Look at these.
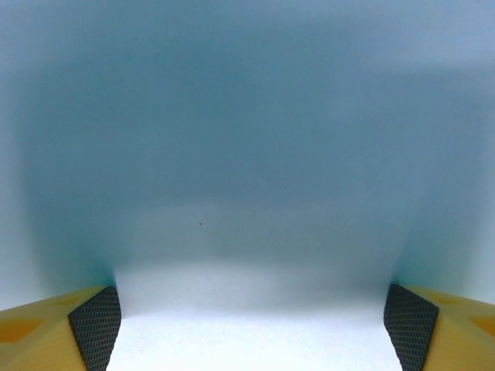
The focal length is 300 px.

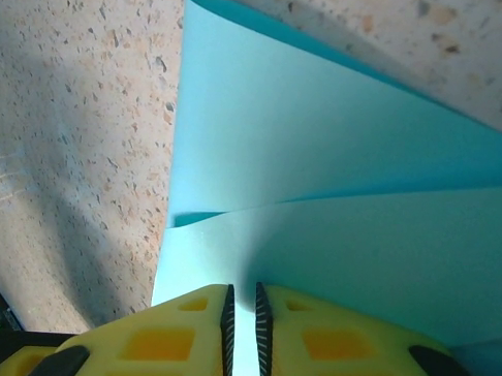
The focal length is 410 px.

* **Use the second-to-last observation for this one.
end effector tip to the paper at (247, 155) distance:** 2 inches
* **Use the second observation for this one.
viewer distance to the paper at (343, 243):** 3 inches
